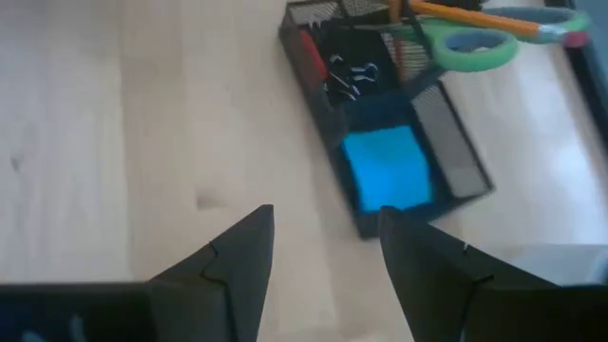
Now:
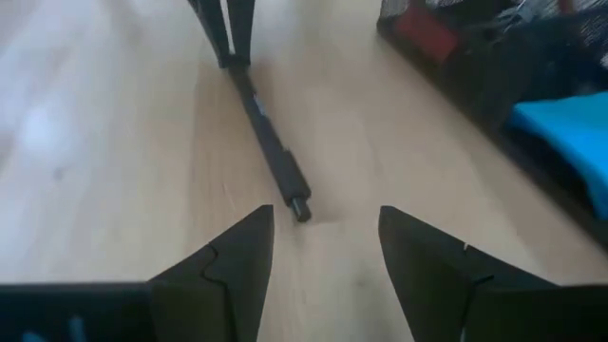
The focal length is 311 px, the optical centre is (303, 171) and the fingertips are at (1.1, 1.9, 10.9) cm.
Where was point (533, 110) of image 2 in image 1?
[352, 141]
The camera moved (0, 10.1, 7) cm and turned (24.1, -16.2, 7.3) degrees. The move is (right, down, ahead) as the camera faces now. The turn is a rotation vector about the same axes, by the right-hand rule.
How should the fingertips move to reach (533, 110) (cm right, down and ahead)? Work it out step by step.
Same point in image 1: (352, 141)
Lens distortion: small
Corrected for the turn = (352, 141) rotated by (-24.1, 16.2, -7.3) degrees = (459, 266)
Shift in y = 266 - 110 = 156 px
Pixels from centre = 266 - 171 = 95 px
Depth = (focal length × move down - pixels from centre × move ahead) / shift = (311 × 10.1 - 95 × 7) / 156 = (3141.1 - 665) / 156 = 2476.1 / 156 = 15.9 cm
Right of the camera ≈ 12.0 cm
Down from the camera ≈ -3.2 cm
Offset = (right, down, depth) - fingertips = (12.0, -3.2, 15.9) - (1.1, 1.9, 10.9) = (10.9, -5.1, 5.0) cm
Would closing now pinch that exact spot? no
